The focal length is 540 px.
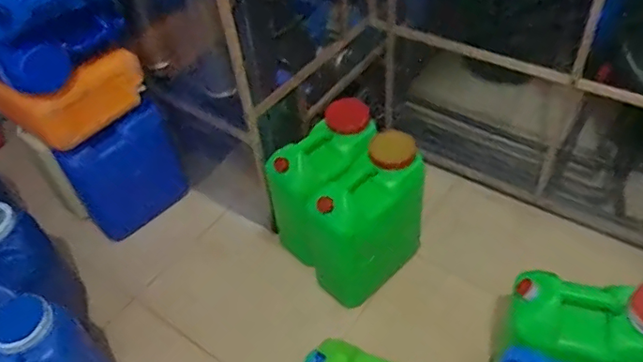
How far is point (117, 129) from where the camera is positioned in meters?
1.550

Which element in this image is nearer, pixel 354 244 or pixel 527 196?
pixel 354 244

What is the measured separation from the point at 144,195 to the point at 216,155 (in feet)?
0.892

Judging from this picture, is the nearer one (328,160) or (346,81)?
(328,160)

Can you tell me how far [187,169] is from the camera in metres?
1.784

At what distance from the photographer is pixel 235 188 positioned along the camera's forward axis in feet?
5.935

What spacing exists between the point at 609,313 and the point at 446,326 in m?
0.540

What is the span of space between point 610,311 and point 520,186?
0.699m

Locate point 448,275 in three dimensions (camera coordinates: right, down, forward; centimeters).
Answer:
(35.5, 26.3, 150.9)

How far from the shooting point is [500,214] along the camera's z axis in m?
1.796

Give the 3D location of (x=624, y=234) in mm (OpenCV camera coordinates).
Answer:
(899, 160, 1607)

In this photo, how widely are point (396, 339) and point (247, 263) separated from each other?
57.2 cm

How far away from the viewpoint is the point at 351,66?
166.7cm

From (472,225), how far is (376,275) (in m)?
0.419

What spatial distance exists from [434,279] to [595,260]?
1.768 feet

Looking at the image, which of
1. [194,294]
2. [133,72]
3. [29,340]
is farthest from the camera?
[194,294]

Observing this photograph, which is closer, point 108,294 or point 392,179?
point 392,179

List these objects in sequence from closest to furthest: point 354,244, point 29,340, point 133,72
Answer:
point 29,340 → point 354,244 → point 133,72

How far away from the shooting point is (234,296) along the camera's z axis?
1.803 m

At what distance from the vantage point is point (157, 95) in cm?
159.5

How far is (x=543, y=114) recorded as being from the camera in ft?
5.745

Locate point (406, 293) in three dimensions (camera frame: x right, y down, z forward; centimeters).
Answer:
(24.0, 31.6, 152.5)

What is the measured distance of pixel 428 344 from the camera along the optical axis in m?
1.496
